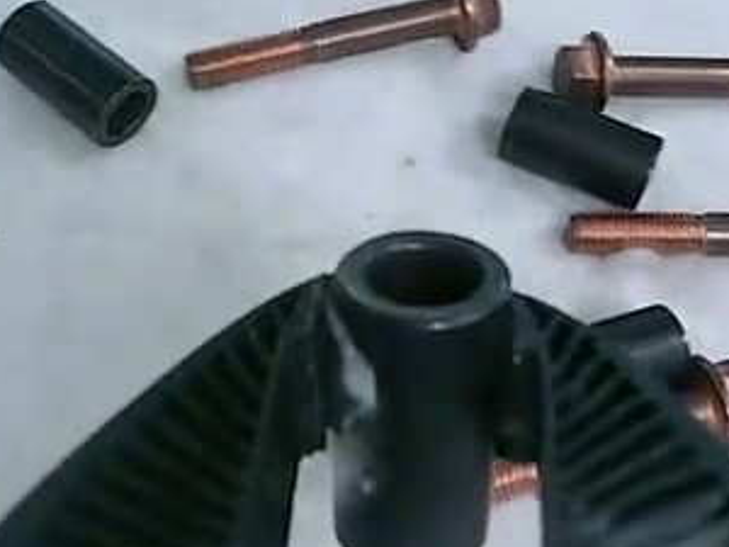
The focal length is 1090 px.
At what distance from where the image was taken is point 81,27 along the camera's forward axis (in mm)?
242

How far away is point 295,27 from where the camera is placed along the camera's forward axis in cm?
26.0

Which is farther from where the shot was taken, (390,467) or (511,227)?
(511,227)

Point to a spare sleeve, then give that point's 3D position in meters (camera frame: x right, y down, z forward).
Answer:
(74,71), at (-0.060, -0.042, 0.232)

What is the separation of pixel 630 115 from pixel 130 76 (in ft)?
0.37

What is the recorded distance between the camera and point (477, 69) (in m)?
0.26

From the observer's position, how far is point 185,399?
4.40 inches

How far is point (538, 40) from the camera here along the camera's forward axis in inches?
10.28

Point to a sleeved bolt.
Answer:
[698,392]

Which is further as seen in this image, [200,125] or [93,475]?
[200,125]

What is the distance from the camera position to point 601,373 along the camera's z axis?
0.11 m

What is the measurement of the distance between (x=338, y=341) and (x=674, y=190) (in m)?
0.14

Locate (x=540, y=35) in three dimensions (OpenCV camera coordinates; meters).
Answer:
(0.043, -0.058, 0.262)

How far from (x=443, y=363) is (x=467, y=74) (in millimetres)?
149

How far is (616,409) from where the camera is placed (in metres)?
0.11

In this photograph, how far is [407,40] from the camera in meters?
0.25

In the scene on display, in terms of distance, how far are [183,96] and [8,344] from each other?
66mm

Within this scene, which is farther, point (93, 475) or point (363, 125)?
point (363, 125)

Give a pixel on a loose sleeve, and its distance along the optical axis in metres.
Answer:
(581, 147), 0.229 metres

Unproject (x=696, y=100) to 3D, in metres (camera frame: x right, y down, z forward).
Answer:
(0.079, -0.041, 0.254)
